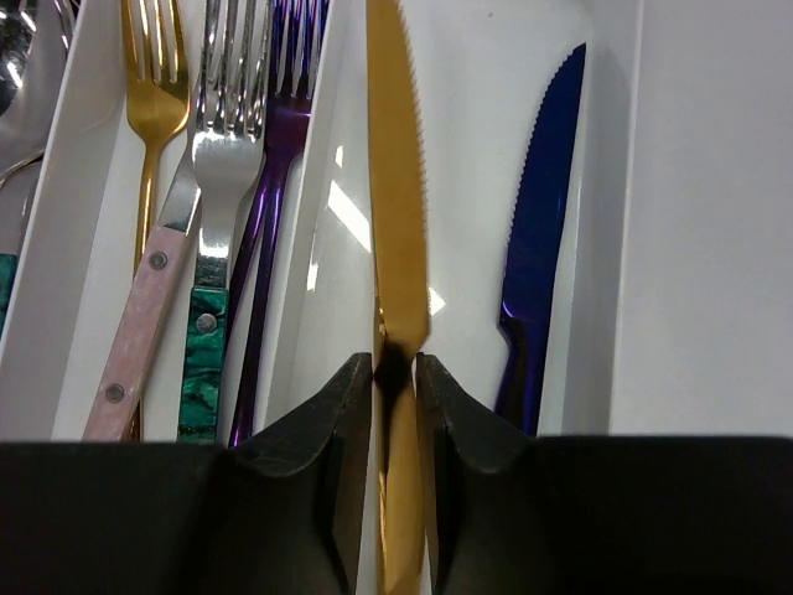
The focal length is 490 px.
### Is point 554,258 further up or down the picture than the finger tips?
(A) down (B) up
(B)

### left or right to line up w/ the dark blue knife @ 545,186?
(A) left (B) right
(B)

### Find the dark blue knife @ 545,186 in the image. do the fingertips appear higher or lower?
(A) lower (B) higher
(A)

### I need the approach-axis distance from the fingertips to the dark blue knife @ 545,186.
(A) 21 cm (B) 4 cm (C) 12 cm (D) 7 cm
(D)

